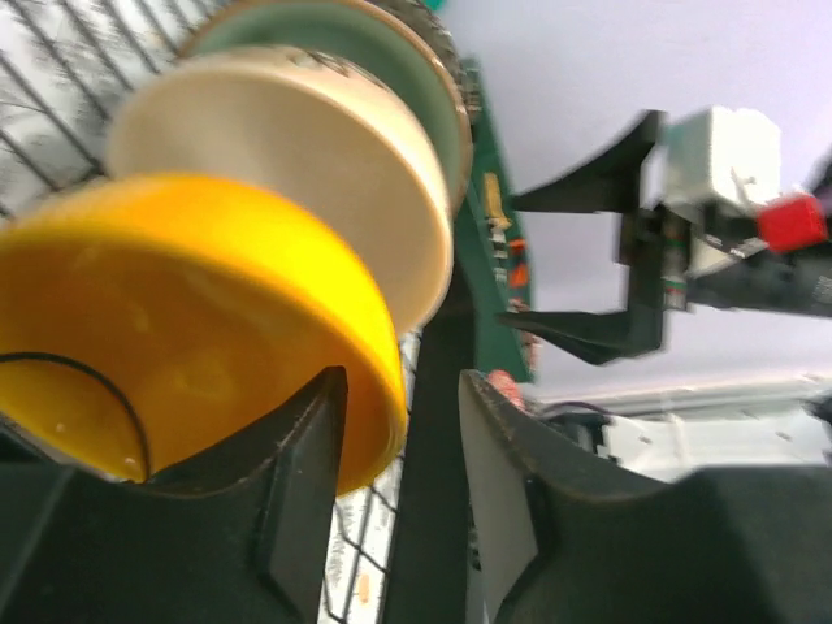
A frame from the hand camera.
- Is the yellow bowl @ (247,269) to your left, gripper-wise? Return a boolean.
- True
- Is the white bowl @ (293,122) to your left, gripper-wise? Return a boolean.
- True
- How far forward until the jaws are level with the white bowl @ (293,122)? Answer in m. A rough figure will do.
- 0.05 m.
